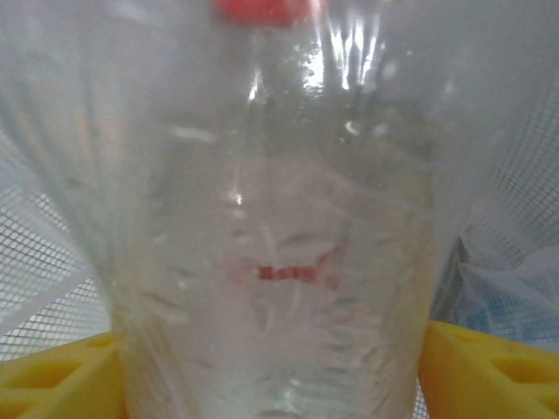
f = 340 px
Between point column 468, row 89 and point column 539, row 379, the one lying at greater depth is point column 468, row 89.
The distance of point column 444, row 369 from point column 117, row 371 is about 7.4 cm.
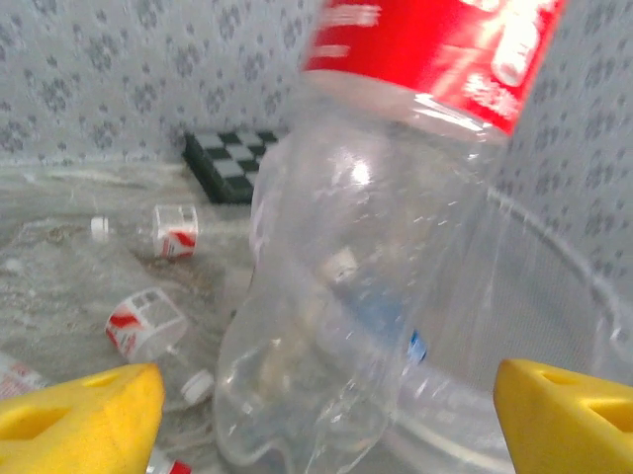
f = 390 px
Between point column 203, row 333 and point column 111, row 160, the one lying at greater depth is point column 111, row 160.
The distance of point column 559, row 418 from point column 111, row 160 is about 70.5 cm.
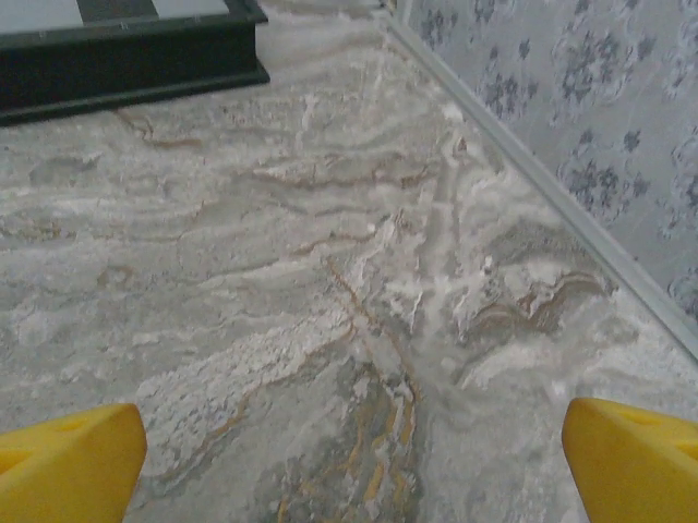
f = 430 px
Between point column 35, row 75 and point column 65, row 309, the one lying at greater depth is point column 35, row 75.
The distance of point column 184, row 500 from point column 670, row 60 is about 33.1 cm.
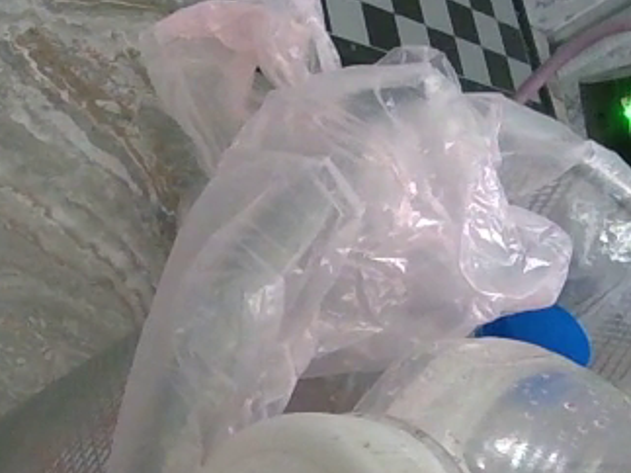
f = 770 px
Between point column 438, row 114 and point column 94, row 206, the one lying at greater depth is point column 94, row 206.
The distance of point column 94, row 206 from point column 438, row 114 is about 32.1 cm.
